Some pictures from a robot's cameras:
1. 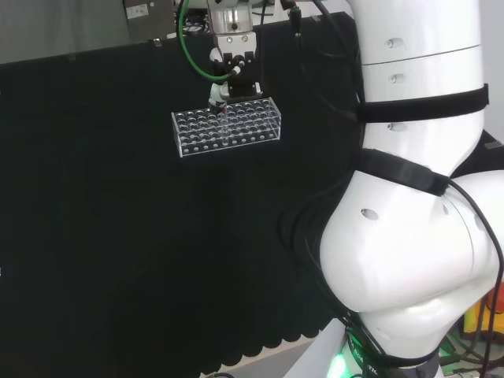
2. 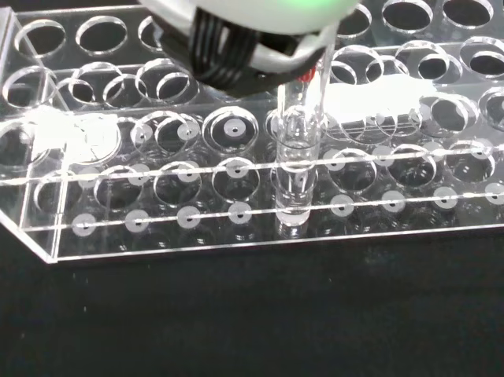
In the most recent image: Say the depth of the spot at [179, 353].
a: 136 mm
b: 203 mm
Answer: b
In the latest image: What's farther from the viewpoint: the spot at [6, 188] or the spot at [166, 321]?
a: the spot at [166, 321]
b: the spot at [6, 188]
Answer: a
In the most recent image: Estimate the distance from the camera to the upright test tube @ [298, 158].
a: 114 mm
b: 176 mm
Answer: b
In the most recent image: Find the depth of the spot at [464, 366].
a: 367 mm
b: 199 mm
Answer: b
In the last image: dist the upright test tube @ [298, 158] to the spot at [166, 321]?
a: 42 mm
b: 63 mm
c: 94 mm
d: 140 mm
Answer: c
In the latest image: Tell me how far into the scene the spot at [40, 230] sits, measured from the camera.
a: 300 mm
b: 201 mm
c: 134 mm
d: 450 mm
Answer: b
